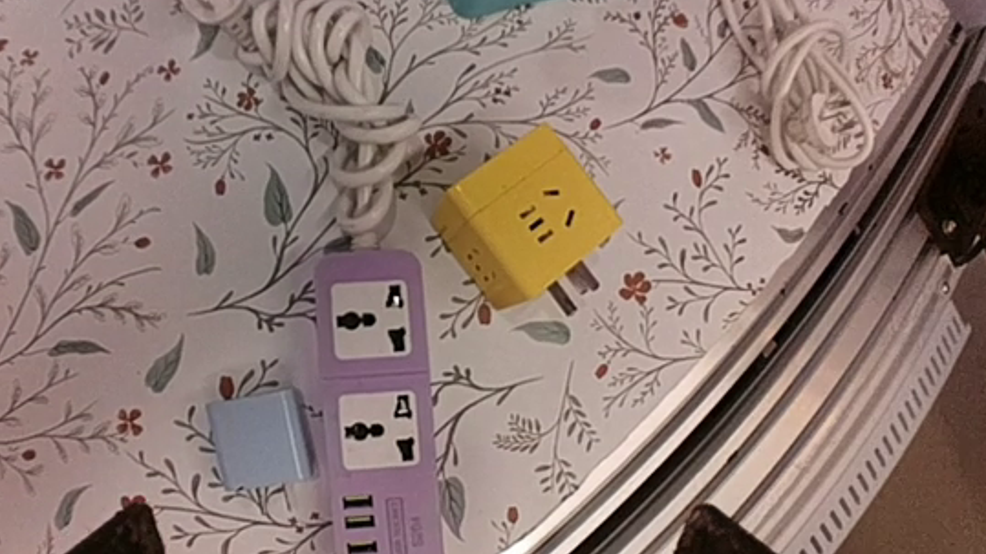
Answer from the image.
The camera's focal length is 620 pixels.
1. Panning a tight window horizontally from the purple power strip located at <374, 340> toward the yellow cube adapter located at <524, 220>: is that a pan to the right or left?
right
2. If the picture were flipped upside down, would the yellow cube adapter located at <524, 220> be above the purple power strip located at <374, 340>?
no
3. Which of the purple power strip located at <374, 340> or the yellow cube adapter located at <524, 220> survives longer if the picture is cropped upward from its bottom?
the yellow cube adapter
